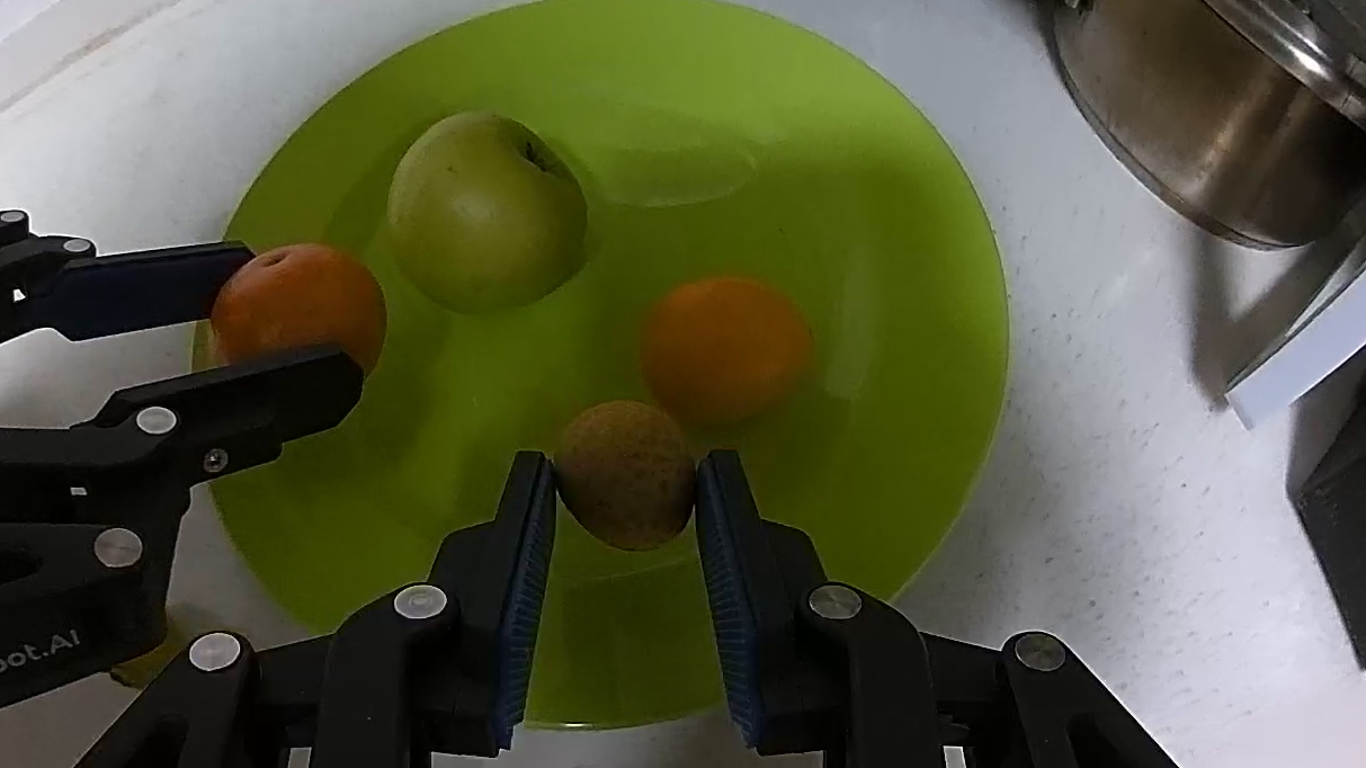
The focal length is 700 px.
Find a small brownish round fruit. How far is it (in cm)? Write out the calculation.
Position in the image: (627, 467)
Edge pixels: (611, 402), (643, 550)
Span in pixels = sqrt((643 - 611)^2 + (550 - 402)^2) = 151 px
True span: about 2.7 cm
Depth = focal length * true span / span in pixels = 700 * 2.7 / 151 = 12.5 cm
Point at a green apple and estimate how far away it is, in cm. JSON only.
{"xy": [487, 220], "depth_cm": 15.1}
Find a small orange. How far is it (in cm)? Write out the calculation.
Position in the image: (723, 349)
Edge pixels: (647, 390), (797, 309)
Span in pixels = sqrt((797 - 647)^2 + (390 - 309)^2) = 170 px
True span: about 3.7 cm
Depth = focal length * true span / span in pixels = 700 * 3.7 / 170 = 15.2 cm
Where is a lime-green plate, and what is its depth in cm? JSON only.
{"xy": [898, 186], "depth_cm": 18.0}
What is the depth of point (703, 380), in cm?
14.1
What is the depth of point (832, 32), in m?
0.242
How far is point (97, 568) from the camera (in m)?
0.061
